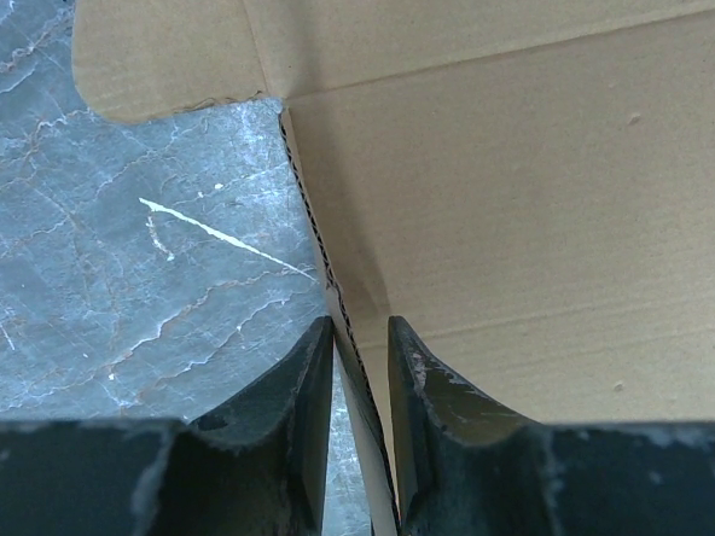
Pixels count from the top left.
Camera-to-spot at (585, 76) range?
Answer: 14.1 cm
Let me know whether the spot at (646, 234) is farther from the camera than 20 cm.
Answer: no
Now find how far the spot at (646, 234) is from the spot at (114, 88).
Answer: 18.3 cm
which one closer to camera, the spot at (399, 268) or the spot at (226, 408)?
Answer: the spot at (226, 408)
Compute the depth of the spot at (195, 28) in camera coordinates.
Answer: 13.6 cm
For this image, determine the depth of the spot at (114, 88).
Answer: 14.4 cm
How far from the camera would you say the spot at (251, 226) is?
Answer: 16.9 cm
